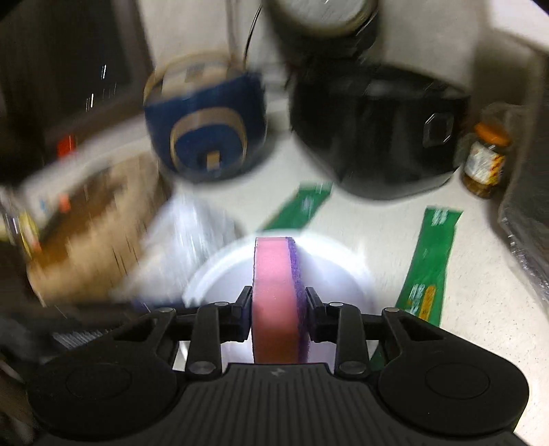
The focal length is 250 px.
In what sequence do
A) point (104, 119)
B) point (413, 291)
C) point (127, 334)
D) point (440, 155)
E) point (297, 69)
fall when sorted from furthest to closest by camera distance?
point (104, 119) → point (297, 69) → point (440, 155) → point (413, 291) → point (127, 334)

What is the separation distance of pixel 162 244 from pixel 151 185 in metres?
0.10

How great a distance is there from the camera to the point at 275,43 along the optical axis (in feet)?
1.49

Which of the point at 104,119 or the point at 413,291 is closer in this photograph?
the point at 413,291

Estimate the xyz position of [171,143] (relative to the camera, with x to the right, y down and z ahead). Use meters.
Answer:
(-0.160, -0.133, 0.349)

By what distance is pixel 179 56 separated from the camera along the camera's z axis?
17.06 inches

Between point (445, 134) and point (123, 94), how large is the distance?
2.316 ft

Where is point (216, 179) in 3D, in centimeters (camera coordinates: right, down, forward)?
(-10.9, -9.4, 45.1)

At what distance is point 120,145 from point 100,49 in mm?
287

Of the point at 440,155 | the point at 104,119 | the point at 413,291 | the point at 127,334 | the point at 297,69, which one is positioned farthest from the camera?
the point at 104,119

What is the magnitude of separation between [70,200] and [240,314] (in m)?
0.51

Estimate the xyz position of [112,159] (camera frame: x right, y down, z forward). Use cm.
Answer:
(-39.2, -17.1, 50.1)

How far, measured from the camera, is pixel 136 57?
455mm

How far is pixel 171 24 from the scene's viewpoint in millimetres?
378

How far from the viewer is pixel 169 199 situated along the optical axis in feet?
1.38

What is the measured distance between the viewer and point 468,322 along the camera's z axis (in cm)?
20.0

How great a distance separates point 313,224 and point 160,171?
0.28m

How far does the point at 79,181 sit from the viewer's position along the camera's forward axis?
453 mm

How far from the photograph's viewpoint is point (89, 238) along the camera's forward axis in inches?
11.96

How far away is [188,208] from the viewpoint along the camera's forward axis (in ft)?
0.90

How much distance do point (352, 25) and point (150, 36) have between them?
434 millimetres

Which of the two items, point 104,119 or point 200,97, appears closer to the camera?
point 200,97

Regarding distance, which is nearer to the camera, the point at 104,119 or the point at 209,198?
the point at 209,198
